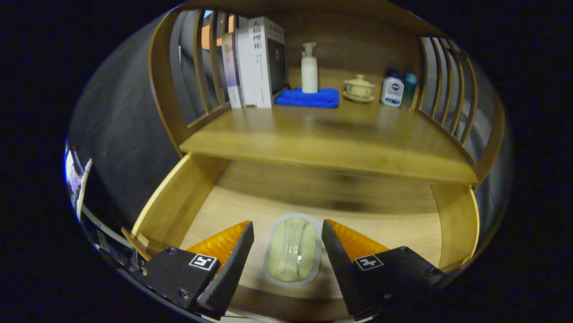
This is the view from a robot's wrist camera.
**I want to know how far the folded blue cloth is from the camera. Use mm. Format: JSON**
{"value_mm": 300}

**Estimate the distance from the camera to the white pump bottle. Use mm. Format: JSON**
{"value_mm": 329}

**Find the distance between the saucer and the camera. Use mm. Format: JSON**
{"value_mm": 322}

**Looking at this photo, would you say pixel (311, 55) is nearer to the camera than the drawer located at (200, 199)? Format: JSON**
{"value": false}

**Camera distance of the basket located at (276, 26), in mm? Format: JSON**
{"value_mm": null}

